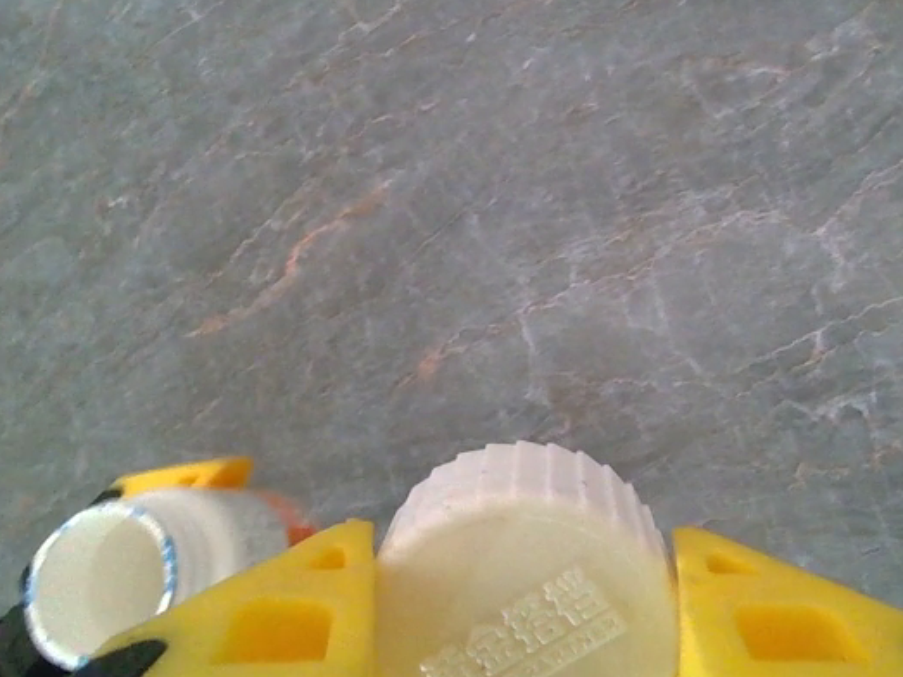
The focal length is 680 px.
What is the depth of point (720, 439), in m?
0.30
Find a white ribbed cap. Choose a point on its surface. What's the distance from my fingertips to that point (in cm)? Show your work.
Where the fingertips would meet: pixel (539, 566), depth ≈ 9.3 cm
White ribbed cap: pixel (527, 601), depth ≈ 8.1 cm
Ahead = object depth - fingertip depth = 8.1 - 9.3 = -1.2 cm
Right of the fingertips ≈ -0.2 cm
Down from the fingertips ≈ 0.0 cm
Straight-line distance = sqrt(ahead^2 + right^2 + down^2) = sqrt((-1.2)^2 + (-0.2)^2 + 0.0^2) = 1.2 cm
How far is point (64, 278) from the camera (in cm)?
49.6
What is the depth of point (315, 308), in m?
0.40
